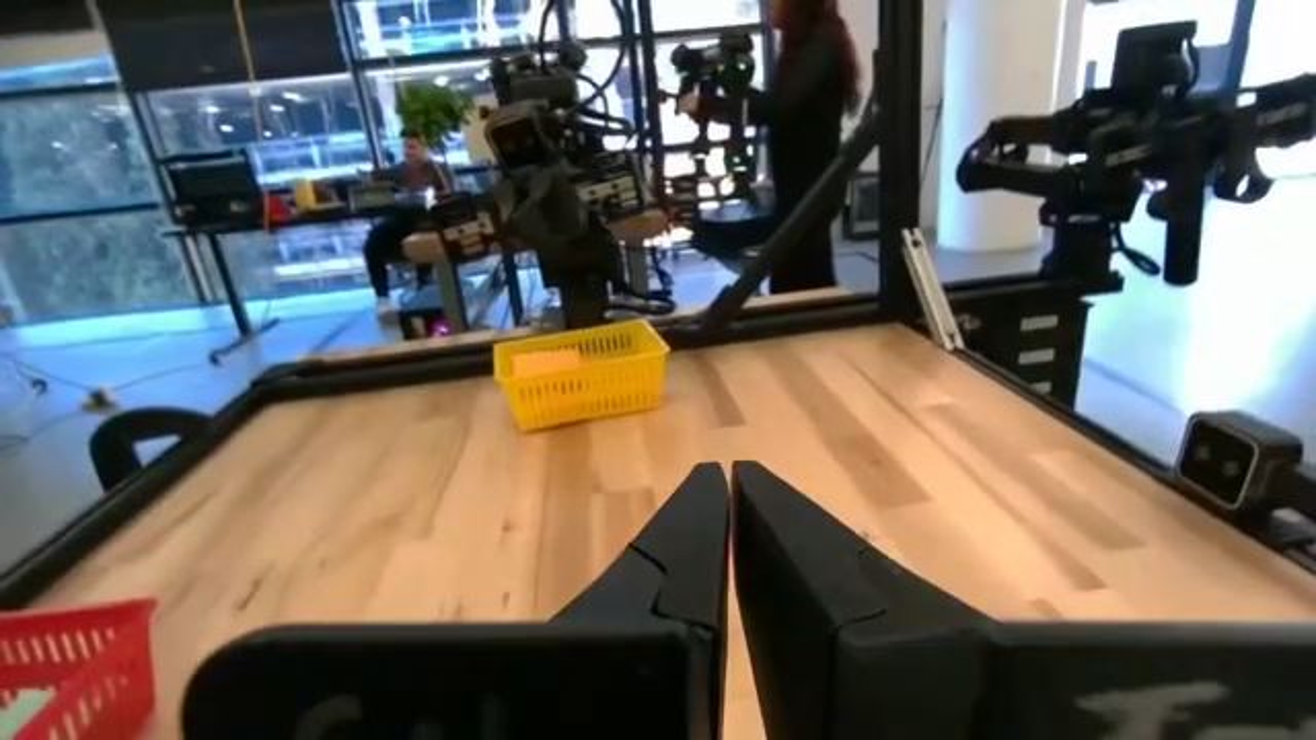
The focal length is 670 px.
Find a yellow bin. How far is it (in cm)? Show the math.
Position in the image: (578, 377)
Endpoints: (502, 389), (664, 361)
Apparent size = √((664 - 502)² + (389 - 361)²) = 164 px
True size ≈ 14.2 cm
Depth = focal length · true size / apparent size = 670 · 14.2 / 164 = 58.0 cm
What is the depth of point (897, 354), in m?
0.683
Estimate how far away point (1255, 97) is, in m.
0.672
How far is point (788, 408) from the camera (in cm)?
58.3
